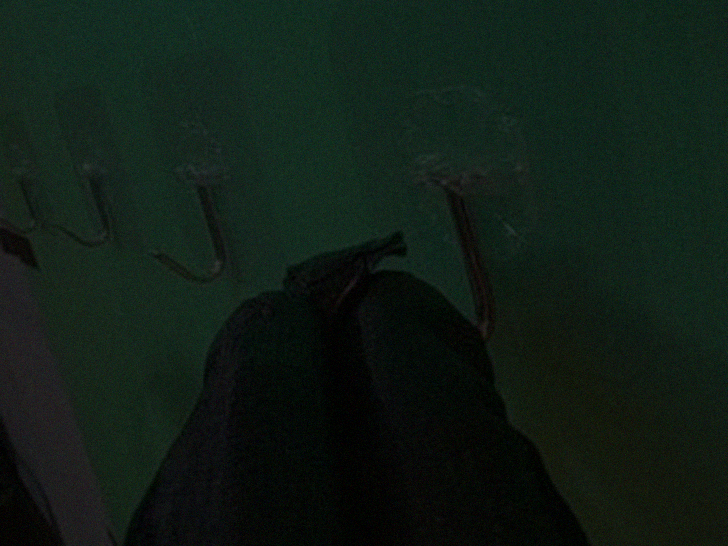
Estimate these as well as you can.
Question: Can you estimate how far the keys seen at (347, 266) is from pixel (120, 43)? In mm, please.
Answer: about 142 millimetres

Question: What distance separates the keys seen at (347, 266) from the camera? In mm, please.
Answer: about 107 millimetres

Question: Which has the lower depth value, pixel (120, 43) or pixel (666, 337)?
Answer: pixel (666, 337)

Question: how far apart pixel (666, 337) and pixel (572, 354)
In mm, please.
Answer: about 16 millimetres

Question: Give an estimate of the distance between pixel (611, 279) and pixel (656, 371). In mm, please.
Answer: about 13 millimetres

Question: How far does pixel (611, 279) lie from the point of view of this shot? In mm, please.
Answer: about 112 millimetres

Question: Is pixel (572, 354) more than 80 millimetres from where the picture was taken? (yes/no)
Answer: yes

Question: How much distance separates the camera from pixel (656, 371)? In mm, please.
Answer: about 112 millimetres

